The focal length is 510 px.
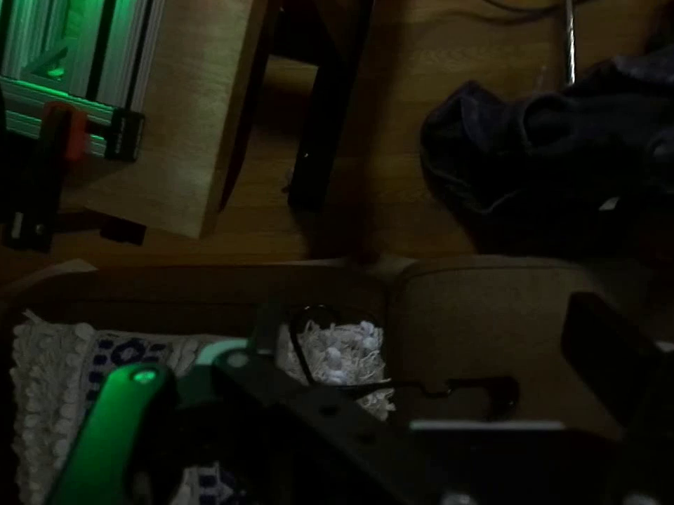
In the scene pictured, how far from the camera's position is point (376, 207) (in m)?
1.102

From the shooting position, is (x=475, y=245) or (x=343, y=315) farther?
(x=475, y=245)

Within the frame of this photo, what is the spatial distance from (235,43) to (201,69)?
0.031 m

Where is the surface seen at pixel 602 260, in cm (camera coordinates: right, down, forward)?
(33.3, 1.0, 65.4)

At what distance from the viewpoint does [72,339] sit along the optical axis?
596 millimetres

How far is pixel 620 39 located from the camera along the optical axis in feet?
3.288

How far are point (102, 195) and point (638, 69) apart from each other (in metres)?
0.588

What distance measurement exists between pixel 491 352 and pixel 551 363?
6.8 centimetres

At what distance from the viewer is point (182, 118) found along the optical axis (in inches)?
15.25

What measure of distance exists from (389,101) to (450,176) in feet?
0.671

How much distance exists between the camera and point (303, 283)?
0.692m

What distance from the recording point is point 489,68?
3.410 feet

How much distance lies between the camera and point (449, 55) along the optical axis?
1.047 m

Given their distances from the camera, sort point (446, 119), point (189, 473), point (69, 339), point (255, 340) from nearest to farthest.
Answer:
point (255, 340)
point (189, 473)
point (69, 339)
point (446, 119)

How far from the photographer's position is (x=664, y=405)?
93mm

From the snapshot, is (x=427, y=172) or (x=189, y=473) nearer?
(x=189, y=473)

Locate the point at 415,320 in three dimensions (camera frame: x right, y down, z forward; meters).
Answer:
(0.100, 0.087, 0.653)
